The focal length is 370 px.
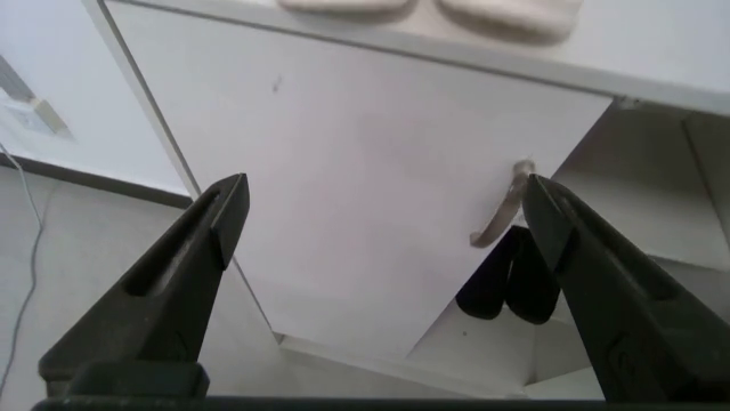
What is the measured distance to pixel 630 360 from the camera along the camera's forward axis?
75 mm

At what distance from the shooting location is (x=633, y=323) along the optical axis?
0.245 feet

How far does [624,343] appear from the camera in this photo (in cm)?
7.7

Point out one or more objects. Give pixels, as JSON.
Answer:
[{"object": "curved metal handle", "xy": [502, 217]}, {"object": "closed door", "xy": [384, 194]}]

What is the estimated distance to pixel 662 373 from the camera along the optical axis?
0.220 feet

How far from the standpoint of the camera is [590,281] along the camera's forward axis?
9.0 centimetres

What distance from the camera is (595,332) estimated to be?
0.289 ft
